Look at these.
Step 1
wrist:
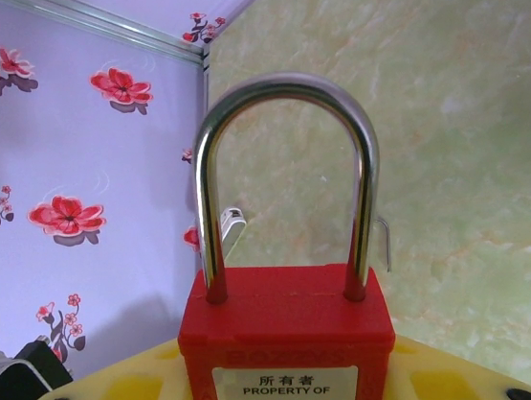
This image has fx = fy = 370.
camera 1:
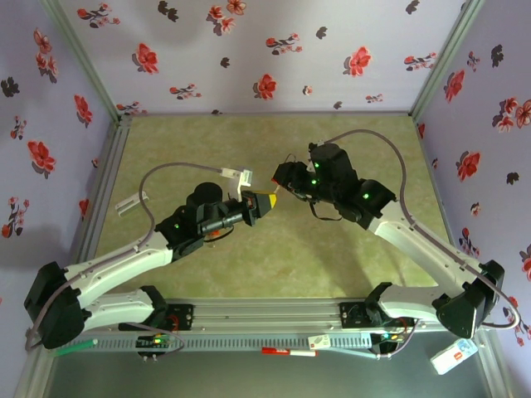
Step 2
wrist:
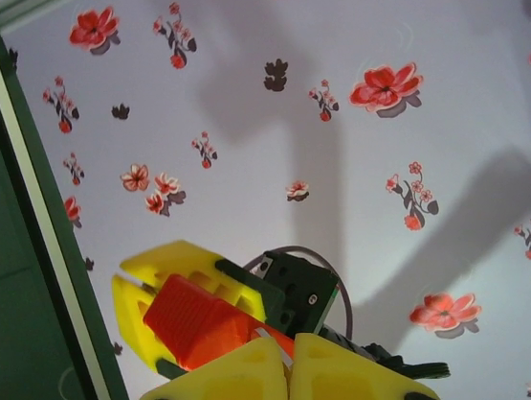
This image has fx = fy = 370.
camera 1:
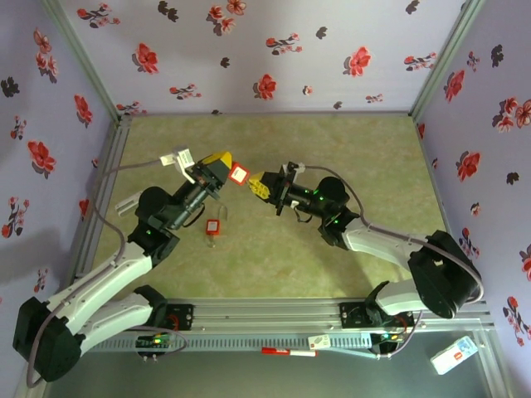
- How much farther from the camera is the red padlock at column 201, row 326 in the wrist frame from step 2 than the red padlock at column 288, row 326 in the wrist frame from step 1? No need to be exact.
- 4 cm
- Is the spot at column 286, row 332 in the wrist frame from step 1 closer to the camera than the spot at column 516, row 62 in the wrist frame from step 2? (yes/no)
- yes
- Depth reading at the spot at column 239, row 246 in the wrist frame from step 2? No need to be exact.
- 74 cm
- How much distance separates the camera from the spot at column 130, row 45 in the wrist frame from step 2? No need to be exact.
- 74 cm
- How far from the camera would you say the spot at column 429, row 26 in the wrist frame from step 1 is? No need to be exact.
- 37 cm
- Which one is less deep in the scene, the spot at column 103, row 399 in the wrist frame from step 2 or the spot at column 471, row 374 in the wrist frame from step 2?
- the spot at column 471, row 374 in the wrist frame from step 2
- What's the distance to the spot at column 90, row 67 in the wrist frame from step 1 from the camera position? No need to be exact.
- 73 cm
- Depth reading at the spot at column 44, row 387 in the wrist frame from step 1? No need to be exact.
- 13 cm
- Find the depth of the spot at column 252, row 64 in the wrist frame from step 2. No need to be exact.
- 68 cm
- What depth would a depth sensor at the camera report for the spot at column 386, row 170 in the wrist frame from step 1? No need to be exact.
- 40 cm
